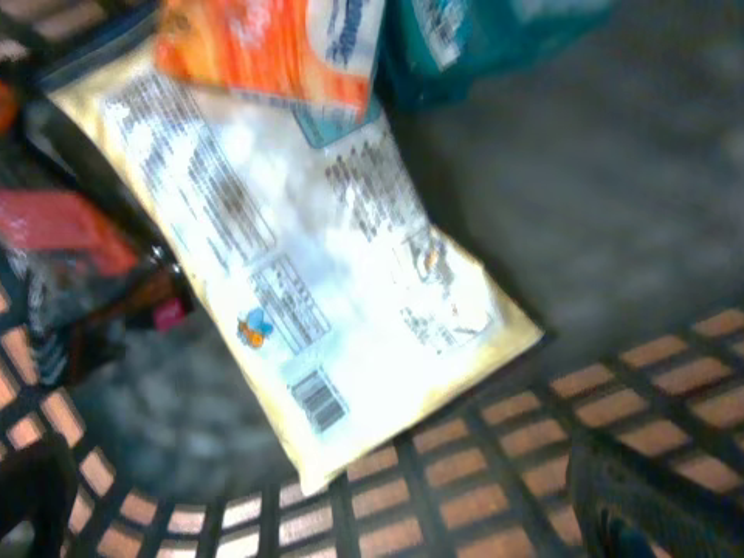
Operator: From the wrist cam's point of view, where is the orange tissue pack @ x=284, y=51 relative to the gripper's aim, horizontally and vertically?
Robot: 12 mm left; 67 mm up
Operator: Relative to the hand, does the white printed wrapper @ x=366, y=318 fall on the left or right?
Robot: Right
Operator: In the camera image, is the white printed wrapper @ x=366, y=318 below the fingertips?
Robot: No
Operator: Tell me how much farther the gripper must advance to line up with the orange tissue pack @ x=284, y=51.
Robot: 108 mm
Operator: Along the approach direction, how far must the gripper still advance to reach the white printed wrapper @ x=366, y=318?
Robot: 119 mm
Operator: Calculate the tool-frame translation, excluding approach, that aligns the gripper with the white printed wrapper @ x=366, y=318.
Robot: 19 mm right; 39 mm down
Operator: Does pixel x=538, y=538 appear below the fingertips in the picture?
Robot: Yes
